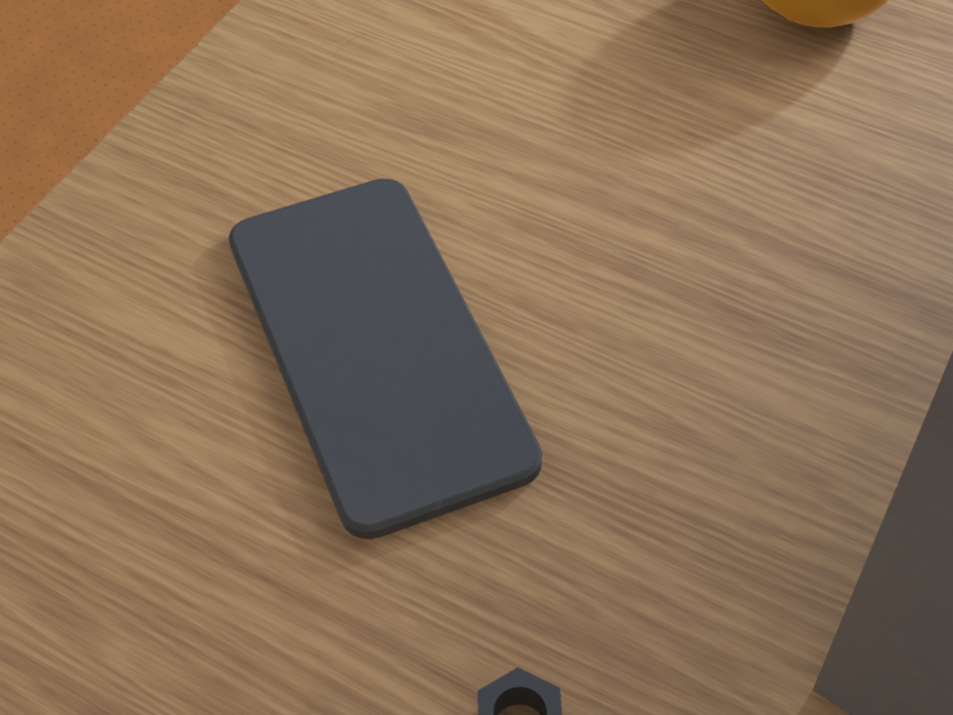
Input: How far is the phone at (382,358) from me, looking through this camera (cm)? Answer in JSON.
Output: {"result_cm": 53.7}
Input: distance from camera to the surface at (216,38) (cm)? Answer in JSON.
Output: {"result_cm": 65.5}
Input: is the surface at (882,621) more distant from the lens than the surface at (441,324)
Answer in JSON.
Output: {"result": false}
